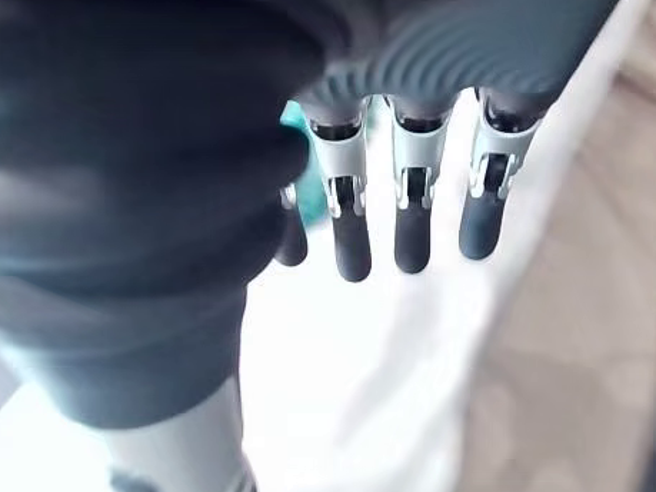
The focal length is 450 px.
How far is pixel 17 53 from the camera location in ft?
0.143

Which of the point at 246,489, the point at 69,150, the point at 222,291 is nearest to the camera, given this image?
the point at 69,150

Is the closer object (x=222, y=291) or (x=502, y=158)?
(x=222, y=291)

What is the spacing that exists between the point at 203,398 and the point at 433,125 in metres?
0.099

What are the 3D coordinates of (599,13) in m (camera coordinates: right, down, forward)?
(0.046, -0.039, 0.077)

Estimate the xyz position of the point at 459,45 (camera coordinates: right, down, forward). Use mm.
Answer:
(23, -35, 80)

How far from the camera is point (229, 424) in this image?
90mm

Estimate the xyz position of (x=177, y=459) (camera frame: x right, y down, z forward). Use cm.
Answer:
(-2.8, 4.0, 8.4)

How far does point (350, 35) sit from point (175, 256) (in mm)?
41

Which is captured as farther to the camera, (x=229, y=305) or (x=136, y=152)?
(x=229, y=305)

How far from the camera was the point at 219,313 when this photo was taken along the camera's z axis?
0.073 metres

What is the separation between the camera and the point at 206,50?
52mm

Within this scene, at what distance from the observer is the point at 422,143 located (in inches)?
5.53

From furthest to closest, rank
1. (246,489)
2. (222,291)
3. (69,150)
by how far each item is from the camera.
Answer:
(246,489)
(222,291)
(69,150)

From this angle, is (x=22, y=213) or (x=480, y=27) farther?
(x=480, y=27)

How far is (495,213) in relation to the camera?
0.516ft

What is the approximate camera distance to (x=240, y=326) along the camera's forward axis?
8.0 centimetres

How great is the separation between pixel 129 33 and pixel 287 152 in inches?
1.04

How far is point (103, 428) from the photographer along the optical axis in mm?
71

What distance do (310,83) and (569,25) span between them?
46mm

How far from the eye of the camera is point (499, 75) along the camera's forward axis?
0.288 ft

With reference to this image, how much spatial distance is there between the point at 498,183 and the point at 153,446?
122 millimetres

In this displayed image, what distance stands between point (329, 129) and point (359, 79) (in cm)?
4.2
